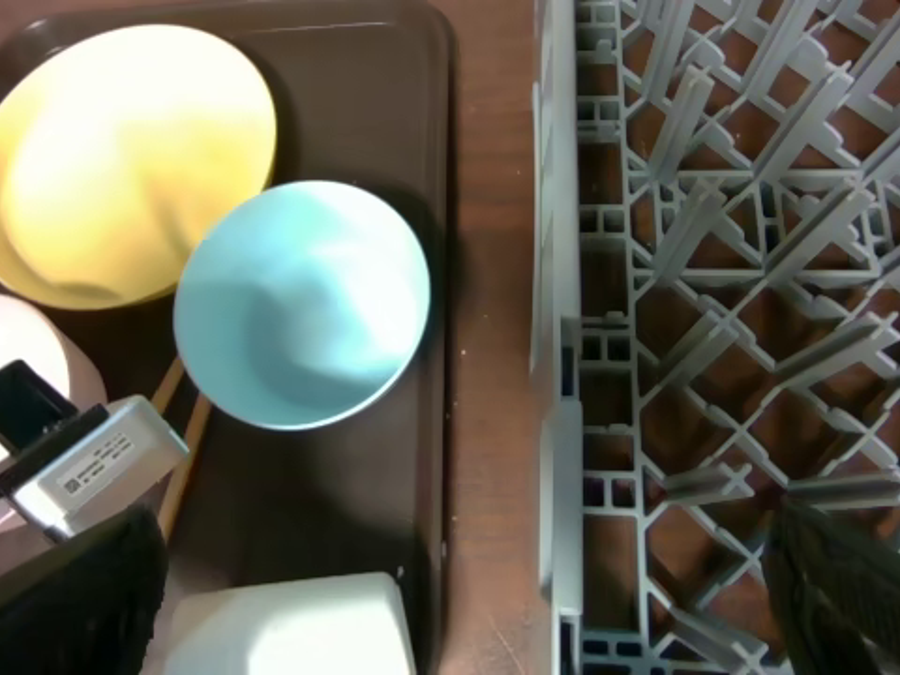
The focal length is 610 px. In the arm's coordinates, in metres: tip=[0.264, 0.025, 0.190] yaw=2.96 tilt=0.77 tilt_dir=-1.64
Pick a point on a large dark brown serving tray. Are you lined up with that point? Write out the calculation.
Large dark brown serving tray: pixel (314, 503)
Spot straight below the gripper: (497, 553)
Error right in the picture ≈ -0.088 m
Error up in the picture ≈ 0.021 m
Picture right, in the arm's axes = (cos(yaw), sin(yaw)) = (cos(2.96), sin(2.96)) = (-0.984, 0.181)
Picture up, in the arm's axes = (-sin(yaw), cos(yaw)) = (-0.181, -0.984)
Move = error right × picture right + error up × picture up = -0.088 × (-0.984, 0.181) + 0.021 × (-0.181, -0.984) = (0.083, -0.037) m
Goal = tip + move = (0.264, 0.025) + (0.083, -0.037) = (0.347, -0.012) m
Length of the move = √(0.083² + (-0.037)²) = 0.091 m
Lined up (within 0.02 m)? 0.091 ≥ 0.02, so no
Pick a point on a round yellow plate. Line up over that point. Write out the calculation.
Round yellow plate: pixel (126, 147)
Spot straight below the gripper: (497, 553)
Error right in the picture ≈ -0.220 m
Error up in the picture ≈ 0.227 m
Picture right, in the arm's axes = (cos(yaw), sin(yaw)) = (cos(2.96), sin(2.96)) = (-0.984, 0.181)
Picture up, in the arm's axes = (-sin(yaw), cos(yaw)) = (-0.181, -0.984)
Move = error right × picture right + error up × picture up = -0.220 × (-0.984, 0.181) + 0.227 × (-0.181, -0.984) = (0.175, -0.263) m
Goal = tip + move = (0.264, 0.025) + (0.175, -0.263) = (0.439, -0.238) m
Length of the move = √(0.175² + (-0.263)²) = 0.316 m
Lined up already (within 0.02 m)? 0.316 ≥ 0.02, so no
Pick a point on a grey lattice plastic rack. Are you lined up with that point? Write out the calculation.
Grey lattice plastic rack: pixel (797, 299)
Spot straight below the gripper: (497, 553)
Error right in the picture ≈ 0.145 m
Error up in the picture ≈ 0.116 m
Picture right, in the arm's axes = (cos(yaw), sin(yaw)) = (cos(2.96), sin(2.96)) = (-0.984, 0.181)
Picture up, in the arm's axes = (-sin(yaw), cos(yaw)) = (-0.181, -0.984)
Move = error right × picture right + error up × picture up = 0.145 × (-0.984, 0.181) + 0.116 × (-0.181, -0.984) = (-0.164, -0.088) m
Goal = tip + move = (0.264, 0.025) + (-0.164, -0.088) = (0.100, -0.063) m
Length of the move = √((-0.164)² + (-0.088)²) = 0.186 m
Lined up (within 0.02 m)? 0.186 ≥ 0.02, so no
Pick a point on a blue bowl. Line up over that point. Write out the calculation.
Blue bowl: pixel (300, 300)
Spot straight below the gripper: (497, 553)
Error right in the picture ≈ -0.101 m
Error up in the picture ≈ 0.123 m
Picture right, in the arm's axes = (cos(yaw), sin(yaw)) = (cos(2.96), sin(2.96)) = (-0.984, 0.181)
Picture up, in the arm's axes = (-sin(yaw), cos(yaw)) = (-0.181, -0.984)
Move = error right × picture right + error up × picture up = -0.101 × (-0.984, 0.181) + 0.123 × (-0.181, -0.984) = (0.077, -0.139) m
Goal = tip + move = (0.264, 0.025) + (0.077, -0.139) = (0.341, -0.114) m
Length of the move = √(0.077² + (-0.139)²) = 0.159 m
Lined up already (within 0.02 m)? 0.159 ≥ 0.02, so no
